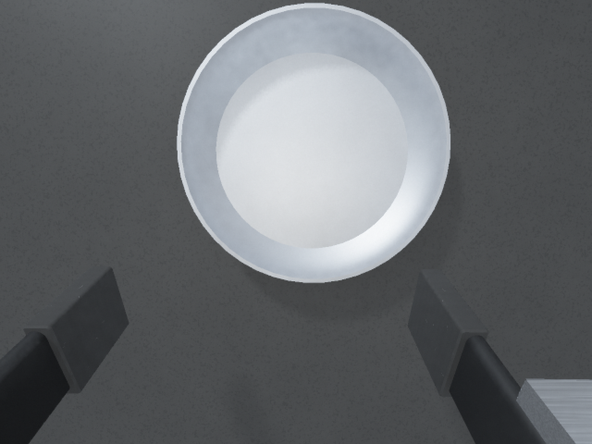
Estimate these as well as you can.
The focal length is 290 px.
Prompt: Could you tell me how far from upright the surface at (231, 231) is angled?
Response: around 43 degrees

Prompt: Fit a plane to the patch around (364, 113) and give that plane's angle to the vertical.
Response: around 90 degrees

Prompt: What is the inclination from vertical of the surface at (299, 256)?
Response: around 51 degrees

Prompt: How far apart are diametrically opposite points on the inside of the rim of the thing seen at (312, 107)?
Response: around 4.6 inches

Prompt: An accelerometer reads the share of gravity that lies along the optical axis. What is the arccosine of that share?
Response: around 6 degrees

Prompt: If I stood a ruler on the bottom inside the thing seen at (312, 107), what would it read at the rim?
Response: around 0.5 inches

